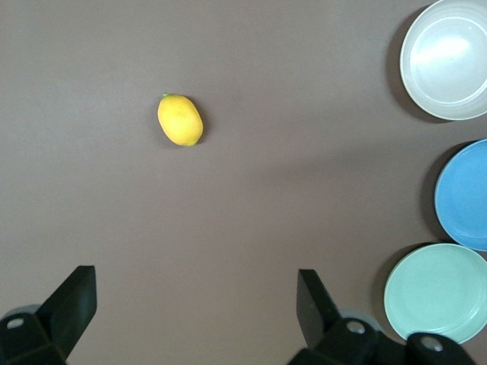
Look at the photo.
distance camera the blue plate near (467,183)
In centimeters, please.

58.4 cm.

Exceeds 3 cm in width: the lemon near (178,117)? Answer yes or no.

Yes.

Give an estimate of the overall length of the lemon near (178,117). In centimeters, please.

9.2 cm.

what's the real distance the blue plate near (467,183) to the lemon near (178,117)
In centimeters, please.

50.4 cm.

